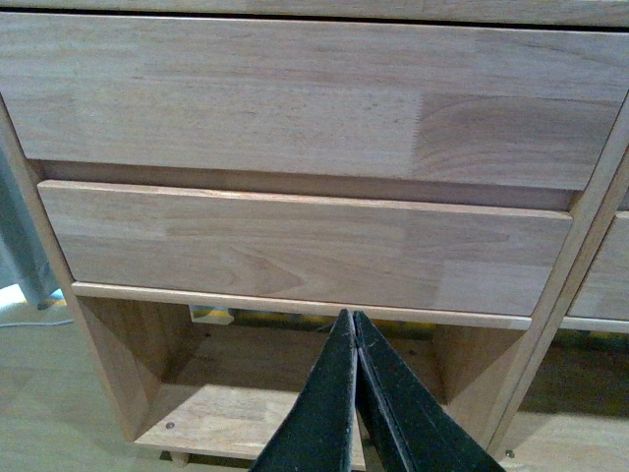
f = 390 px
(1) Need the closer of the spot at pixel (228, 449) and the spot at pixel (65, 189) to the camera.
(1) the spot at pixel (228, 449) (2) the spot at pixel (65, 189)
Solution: 2
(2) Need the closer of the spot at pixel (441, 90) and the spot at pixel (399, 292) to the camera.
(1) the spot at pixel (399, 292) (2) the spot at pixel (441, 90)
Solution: 2
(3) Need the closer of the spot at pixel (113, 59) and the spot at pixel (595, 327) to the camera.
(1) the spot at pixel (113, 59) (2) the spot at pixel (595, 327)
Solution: 1
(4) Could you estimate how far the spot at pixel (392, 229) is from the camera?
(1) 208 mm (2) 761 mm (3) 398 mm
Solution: 3
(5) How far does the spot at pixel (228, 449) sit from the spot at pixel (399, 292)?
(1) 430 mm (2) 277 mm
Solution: 1
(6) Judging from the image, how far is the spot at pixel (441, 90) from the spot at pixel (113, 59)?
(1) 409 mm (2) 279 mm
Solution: 2
